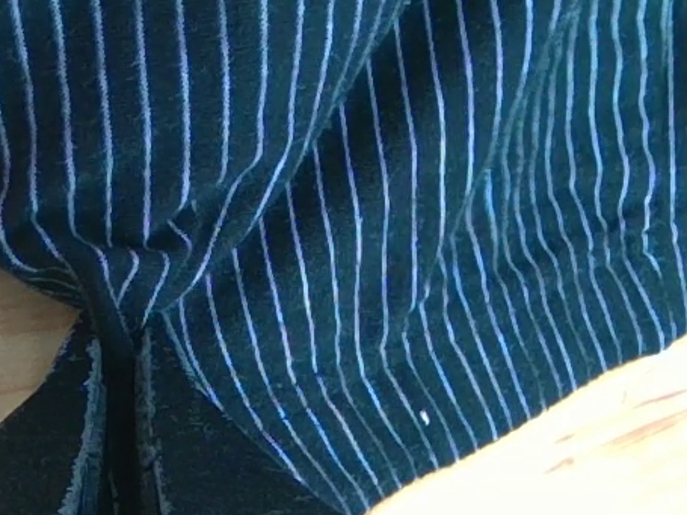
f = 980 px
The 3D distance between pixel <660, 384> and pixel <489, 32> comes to 14.9 centimeters.
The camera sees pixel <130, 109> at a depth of 13.3 centimeters.
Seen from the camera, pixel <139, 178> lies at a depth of 13.7 centimeters.
